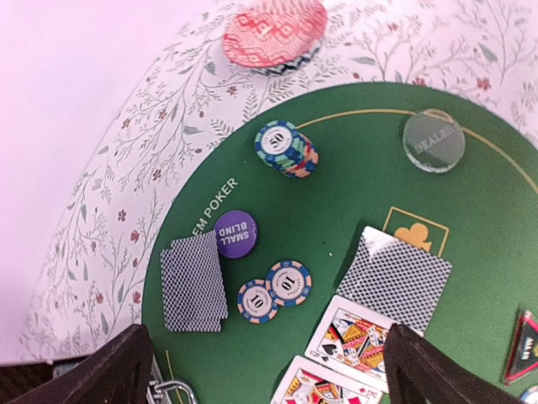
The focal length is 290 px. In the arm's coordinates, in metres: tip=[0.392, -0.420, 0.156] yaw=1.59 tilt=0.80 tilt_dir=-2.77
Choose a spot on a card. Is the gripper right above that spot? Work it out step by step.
Card: at (346, 344)
Spot straight below the gripper: (327, 306)
Offset right in the image ≈ 0.017 m
Offset up in the image ≈ -0.033 m
Image right, in the arm's axes = (cos(yaw), sin(yaw)) = (cos(1.59), sin(1.59)) = (-0.019, 1.000)
Image up, in the arm's axes = (-sin(yaw), cos(yaw)) = (-1.000, -0.019)
Move = offset right * image right + offset up * image up = 0.017 * (-0.019, 1.000) + (-0.033) * (-1.000, -0.019) = (0.033, 0.018) m
New position = tip + move = (0.392, -0.420) + (0.033, 0.018) = (0.425, -0.402) m
Length of the move = sqrt(0.033^2 + 0.018^2) = 0.038 m
Lined up (within 0.02 m)? 0.038 >= 0.02, so no
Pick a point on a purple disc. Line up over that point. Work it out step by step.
Purple disc: at (236, 227)
Spot straight below the gripper: (327, 306)
Offset right in the image ≈ -0.084 m
Offset up in the image ≈ 0.074 m
Image right, in the arm's axes = (cos(yaw), sin(yaw)) = (cos(1.59), sin(1.59)) = (-0.019, 1.000)
Image up, in the arm's axes = (-sin(yaw), cos(yaw)) = (-1.000, -0.019)
Move = offset right * image right + offset up * image up = -0.084 * (-0.019, 1.000) + 0.074 * (-1.000, -0.019) = (-0.072, -0.085) m
New position = tip + move = (0.392, -0.420) + (-0.072, -0.085) = (0.320, -0.505) m
Length of the move = sqrt((-0.072)^2 + (-0.085)^2) = 0.111 m
Lined up already (within 0.02 m)? 0.111 >= 0.02, so no
